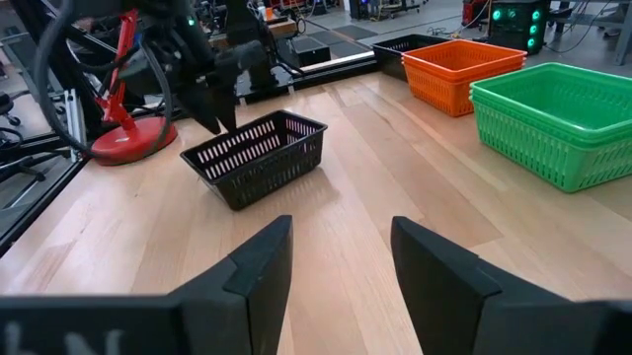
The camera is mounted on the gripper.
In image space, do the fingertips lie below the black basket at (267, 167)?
yes

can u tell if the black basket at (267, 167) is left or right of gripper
left

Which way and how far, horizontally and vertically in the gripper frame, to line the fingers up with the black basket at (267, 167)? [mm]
left: 64, down: 55

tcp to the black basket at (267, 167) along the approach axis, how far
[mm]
232

